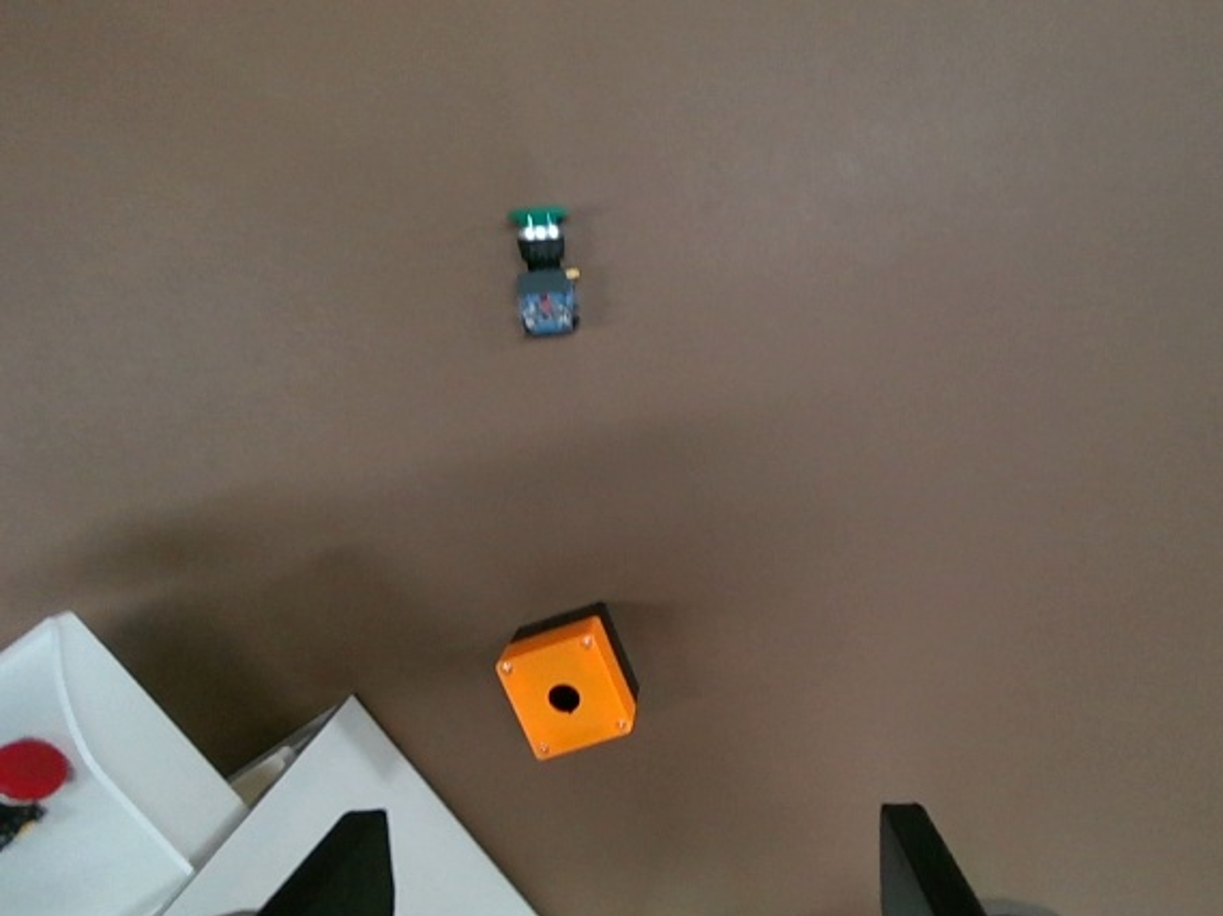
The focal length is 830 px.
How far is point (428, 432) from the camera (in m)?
0.590
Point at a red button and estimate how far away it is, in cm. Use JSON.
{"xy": [35, 766], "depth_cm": 48.9}
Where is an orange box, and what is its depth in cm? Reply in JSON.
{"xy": [565, 670], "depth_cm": 57.0}
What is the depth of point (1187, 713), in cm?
62.6
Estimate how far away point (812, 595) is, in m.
0.612
